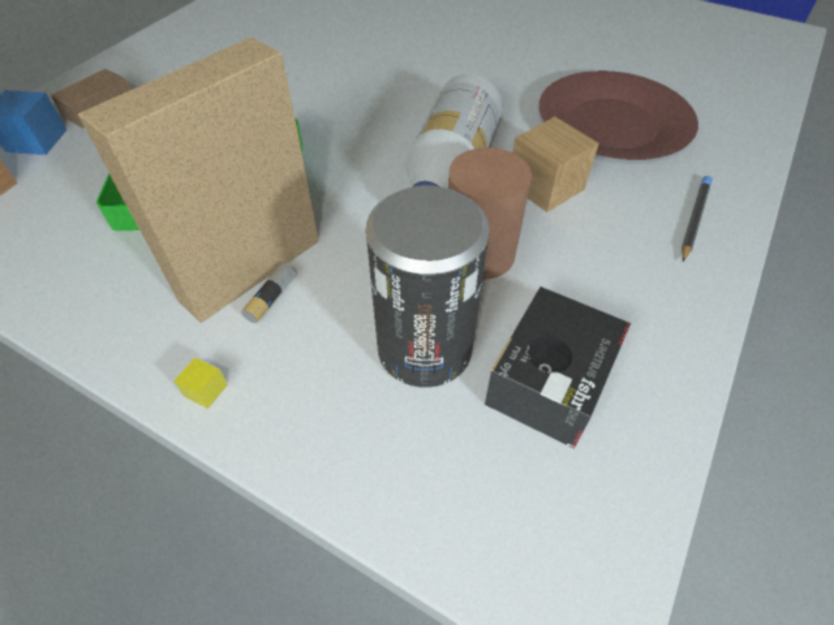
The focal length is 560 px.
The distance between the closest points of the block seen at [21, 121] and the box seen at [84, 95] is 1.0 cm.
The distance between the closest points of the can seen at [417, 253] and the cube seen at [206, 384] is 10.2 cm.
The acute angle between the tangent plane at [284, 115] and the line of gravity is 0 deg.
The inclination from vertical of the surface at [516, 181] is 90 deg.
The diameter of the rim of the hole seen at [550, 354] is 2.7 cm.
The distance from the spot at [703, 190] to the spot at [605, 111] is 13.9 cm.
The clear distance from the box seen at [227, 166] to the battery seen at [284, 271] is 0.4 cm.
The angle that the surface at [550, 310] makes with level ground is 0 deg.
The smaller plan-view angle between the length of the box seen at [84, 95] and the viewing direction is 37 deg.
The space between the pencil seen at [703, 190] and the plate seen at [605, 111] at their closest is 3.1 cm.
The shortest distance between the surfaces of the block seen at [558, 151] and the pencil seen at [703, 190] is 9.0 cm.
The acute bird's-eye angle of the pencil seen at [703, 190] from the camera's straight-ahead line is 27 deg.
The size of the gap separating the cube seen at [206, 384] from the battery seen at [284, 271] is 4.9 cm.
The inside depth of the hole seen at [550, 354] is 1.1 cm.
